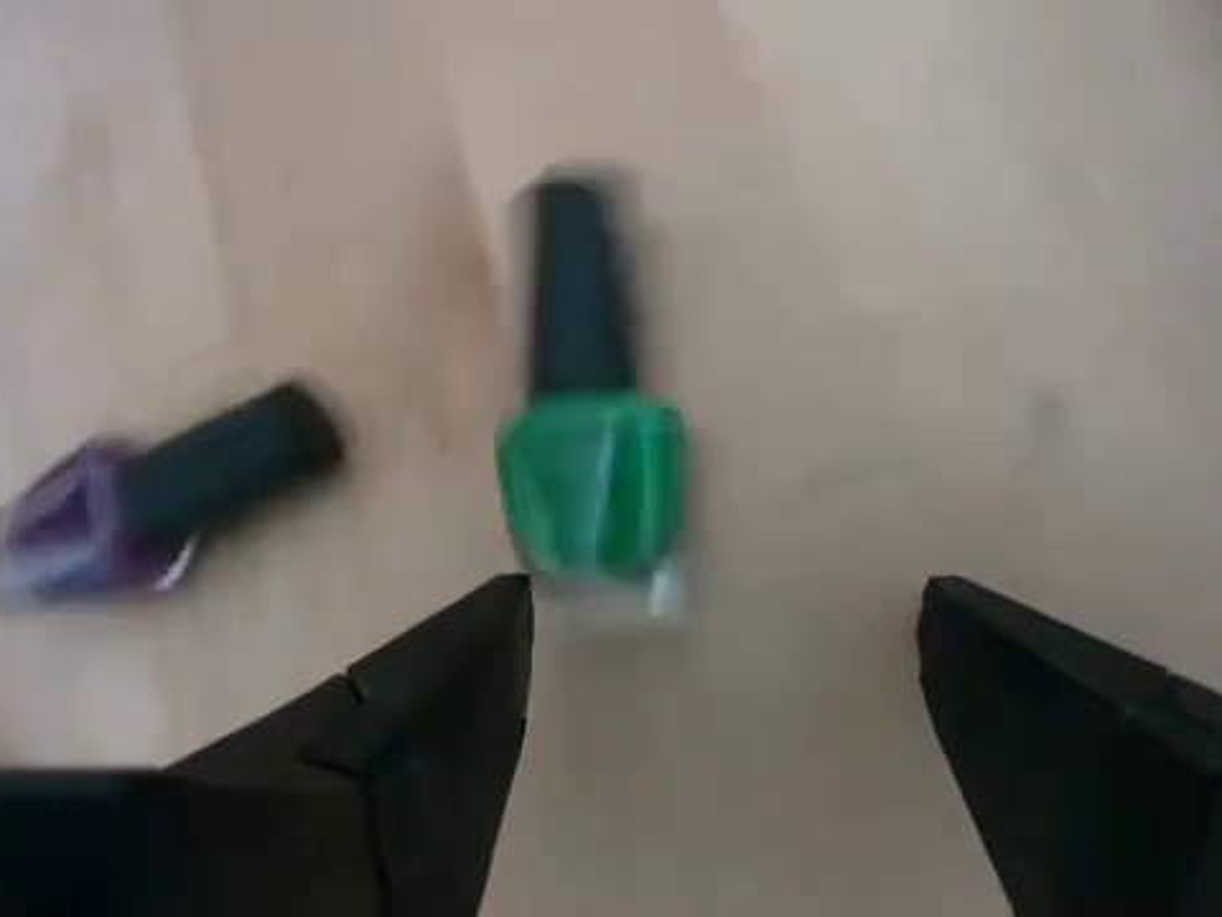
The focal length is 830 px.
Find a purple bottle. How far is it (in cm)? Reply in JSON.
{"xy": [95, 536], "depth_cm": 11.5}
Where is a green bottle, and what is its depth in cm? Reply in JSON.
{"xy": [594, 444], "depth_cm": 9.2}
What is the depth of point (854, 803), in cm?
9.2
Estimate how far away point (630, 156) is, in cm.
10.5
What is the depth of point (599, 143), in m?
0.106
